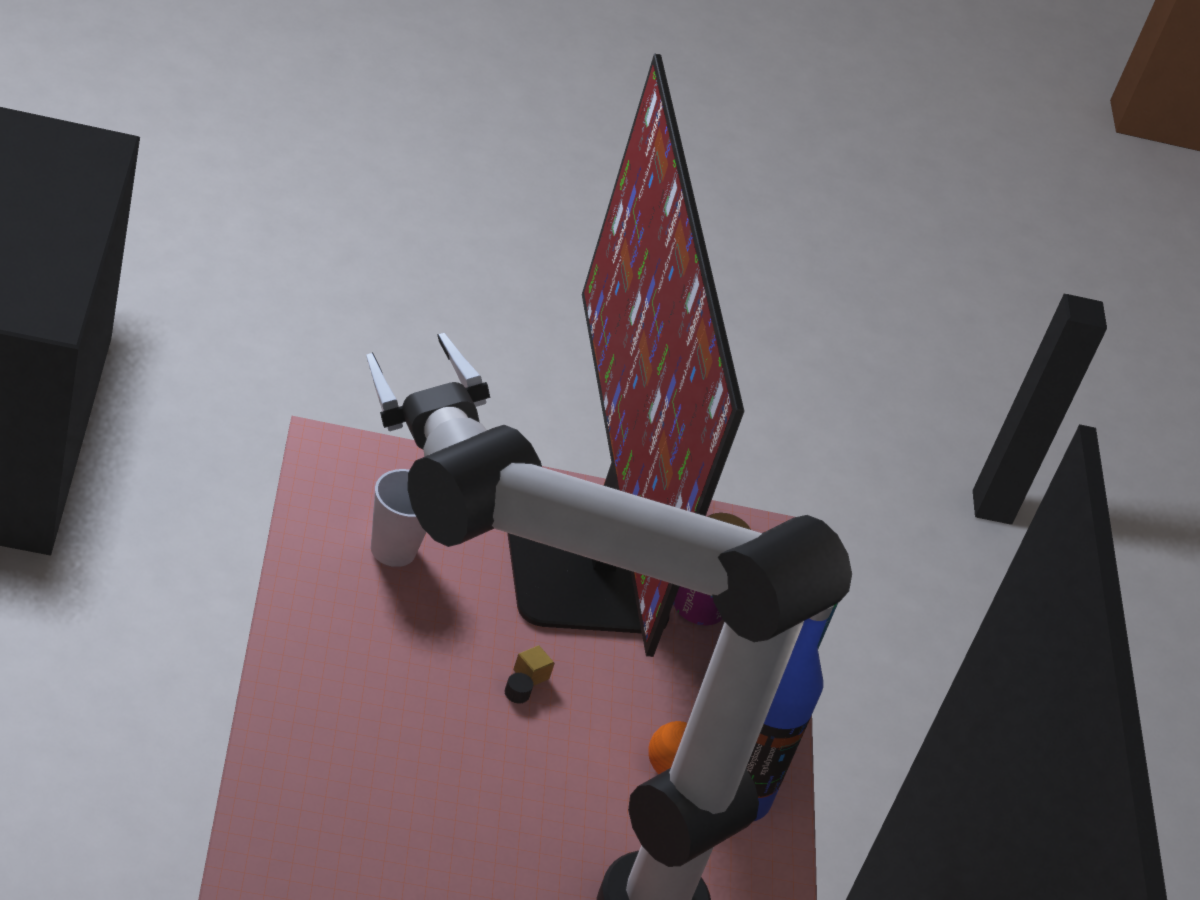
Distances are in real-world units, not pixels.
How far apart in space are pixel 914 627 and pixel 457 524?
2084mm

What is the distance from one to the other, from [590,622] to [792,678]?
0.340 meters

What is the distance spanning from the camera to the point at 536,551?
112.94 inches

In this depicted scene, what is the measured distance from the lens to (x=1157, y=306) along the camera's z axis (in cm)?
504.9

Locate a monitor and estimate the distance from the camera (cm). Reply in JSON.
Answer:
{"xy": [645, 378], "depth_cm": 268.5}

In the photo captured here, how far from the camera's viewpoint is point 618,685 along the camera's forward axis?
9.075ft

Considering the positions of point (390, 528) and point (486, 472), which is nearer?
point (486, 472)

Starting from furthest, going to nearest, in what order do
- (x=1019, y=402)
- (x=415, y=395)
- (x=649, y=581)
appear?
1. (x=1019, y=402)
2. (x=649, y=581)
3. (x=415, y=395)

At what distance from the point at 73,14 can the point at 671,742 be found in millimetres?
2738

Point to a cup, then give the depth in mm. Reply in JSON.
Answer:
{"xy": [394, 521], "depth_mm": 2758}

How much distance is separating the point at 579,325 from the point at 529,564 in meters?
1.780

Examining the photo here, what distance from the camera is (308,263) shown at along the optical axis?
4.546 m

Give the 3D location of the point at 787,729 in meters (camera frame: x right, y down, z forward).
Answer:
(0.185, 0.277, 2.571)

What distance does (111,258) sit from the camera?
12.842 ft

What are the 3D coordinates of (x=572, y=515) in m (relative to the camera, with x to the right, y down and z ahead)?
(-0.024, 0.057, 2.254)

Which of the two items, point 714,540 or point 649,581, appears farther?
point 649,581

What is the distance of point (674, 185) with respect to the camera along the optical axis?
8.656ft

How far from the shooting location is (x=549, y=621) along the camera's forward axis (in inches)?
110.11

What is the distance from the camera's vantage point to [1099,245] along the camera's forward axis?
5.153 m
